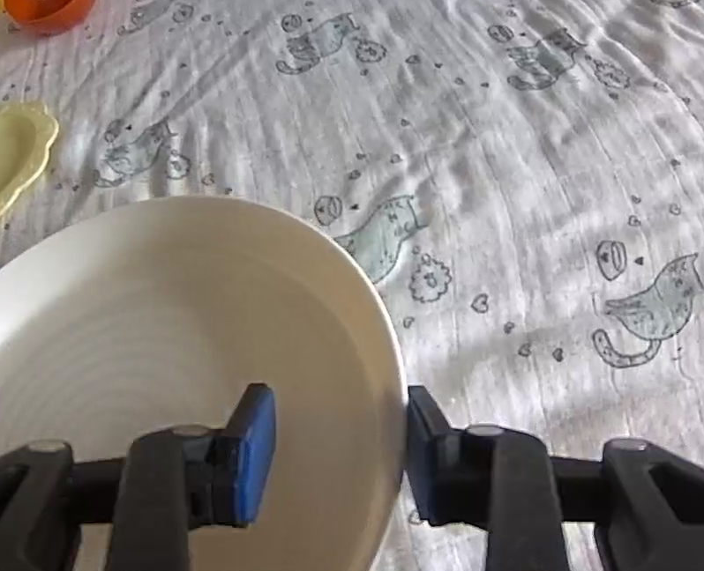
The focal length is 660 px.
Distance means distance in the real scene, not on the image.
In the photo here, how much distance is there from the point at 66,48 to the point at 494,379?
1.082ft

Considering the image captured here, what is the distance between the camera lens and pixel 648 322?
0.190 m

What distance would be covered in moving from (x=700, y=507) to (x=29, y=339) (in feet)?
0.635

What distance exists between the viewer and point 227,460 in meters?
0.104

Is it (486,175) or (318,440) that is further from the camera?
(486,175)

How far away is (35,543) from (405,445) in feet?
0.280

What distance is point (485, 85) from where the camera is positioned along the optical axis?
265mm

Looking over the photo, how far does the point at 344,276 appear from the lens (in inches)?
6.66

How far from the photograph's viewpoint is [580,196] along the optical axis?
0.223m

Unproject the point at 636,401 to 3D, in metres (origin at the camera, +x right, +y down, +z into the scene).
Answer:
(0.083, 0.035, 0.178)

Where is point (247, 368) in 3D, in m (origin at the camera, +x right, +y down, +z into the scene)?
(-0.028, 0.023, 0.175)

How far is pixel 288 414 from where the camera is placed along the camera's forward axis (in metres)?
0.163

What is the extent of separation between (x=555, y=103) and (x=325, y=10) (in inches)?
5.47

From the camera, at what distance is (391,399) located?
148mm

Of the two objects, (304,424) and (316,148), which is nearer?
(304,424)

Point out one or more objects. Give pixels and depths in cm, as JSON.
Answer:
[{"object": "cat-print cloth", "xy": [575, 102], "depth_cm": 25.0}]

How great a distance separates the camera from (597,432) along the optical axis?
176 mm

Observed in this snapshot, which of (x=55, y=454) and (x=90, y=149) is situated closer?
(x=55, y=454)
